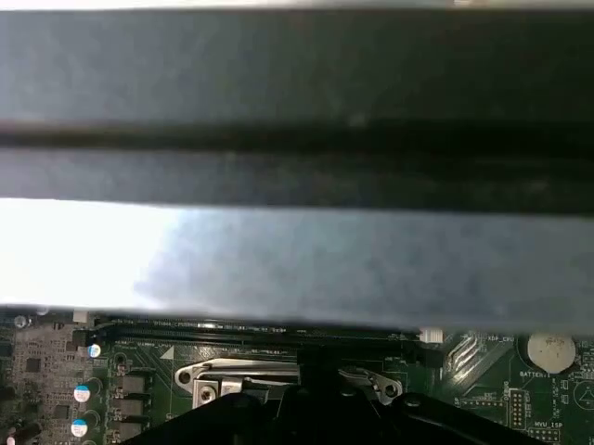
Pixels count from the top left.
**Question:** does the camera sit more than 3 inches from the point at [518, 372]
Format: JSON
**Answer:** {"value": true}

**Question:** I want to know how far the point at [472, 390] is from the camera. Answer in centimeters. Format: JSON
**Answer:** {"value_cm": 16.3}

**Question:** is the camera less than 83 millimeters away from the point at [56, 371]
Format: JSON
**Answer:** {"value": false}

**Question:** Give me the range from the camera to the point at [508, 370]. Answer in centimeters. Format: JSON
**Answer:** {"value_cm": 16.3}

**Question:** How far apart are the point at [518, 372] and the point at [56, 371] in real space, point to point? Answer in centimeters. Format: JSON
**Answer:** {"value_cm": 21.6}

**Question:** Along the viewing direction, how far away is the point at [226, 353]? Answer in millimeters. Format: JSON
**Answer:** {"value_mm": 171}

